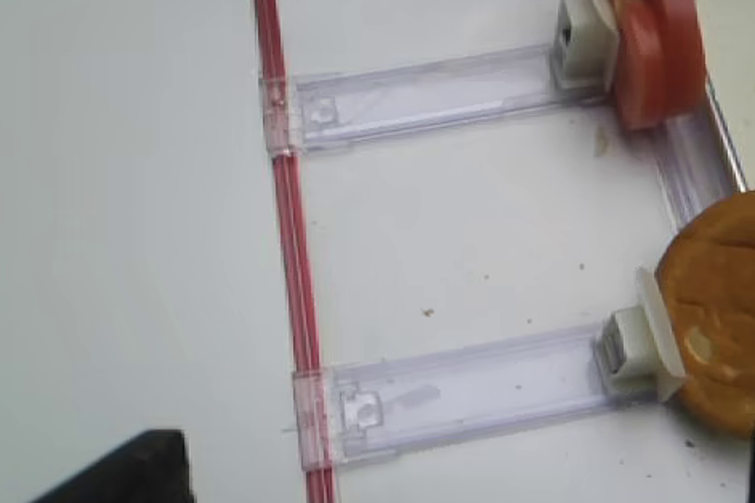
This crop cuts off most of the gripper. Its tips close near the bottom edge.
- How would the gripper need to translate, in its own coordinates, for its tips to touch the red strip (millimeters)? No need to be exact. Digits only. Positive means right and down and forward.
= [-54, 110, 150]
